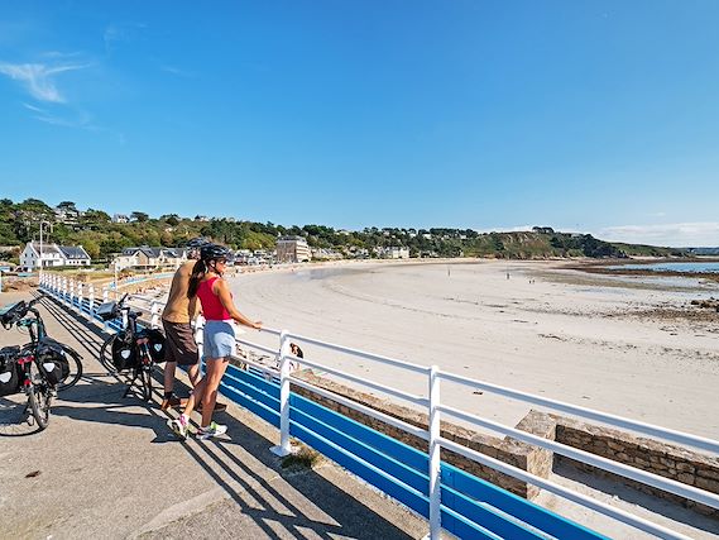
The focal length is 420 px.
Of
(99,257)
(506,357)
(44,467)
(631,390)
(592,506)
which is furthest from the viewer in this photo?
(99,257)

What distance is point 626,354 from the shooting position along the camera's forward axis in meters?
13.5

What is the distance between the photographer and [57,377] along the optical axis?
4.50 meters

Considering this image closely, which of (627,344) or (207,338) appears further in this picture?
(627,344)

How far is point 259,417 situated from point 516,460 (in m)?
2.77

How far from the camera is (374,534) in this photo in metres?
2.88

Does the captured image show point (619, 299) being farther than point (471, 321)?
Yes

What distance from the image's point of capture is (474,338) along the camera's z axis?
51.2 feet

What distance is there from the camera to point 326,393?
381 centimetres

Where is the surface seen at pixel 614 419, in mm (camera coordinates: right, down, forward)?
(1262, 741, 2113)

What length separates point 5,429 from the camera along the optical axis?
441 cm

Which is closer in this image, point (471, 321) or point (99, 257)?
point (471, 321)

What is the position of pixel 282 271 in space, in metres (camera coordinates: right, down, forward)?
(-12.86, 0.26, 68.46)

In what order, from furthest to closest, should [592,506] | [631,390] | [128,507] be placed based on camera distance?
[631,390], [128,507], [592,506]

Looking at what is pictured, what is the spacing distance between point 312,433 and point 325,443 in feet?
0.70

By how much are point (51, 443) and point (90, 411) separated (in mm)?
893

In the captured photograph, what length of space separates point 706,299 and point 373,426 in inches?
1337

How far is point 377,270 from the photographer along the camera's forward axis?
78.0m

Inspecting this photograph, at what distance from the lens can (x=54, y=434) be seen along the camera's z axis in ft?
14.2

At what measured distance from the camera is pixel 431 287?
39190mm

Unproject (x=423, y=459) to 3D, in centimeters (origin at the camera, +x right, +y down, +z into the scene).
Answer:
(45, 134, 294)

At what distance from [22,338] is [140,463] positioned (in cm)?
825

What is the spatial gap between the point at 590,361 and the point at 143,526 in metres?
12.9
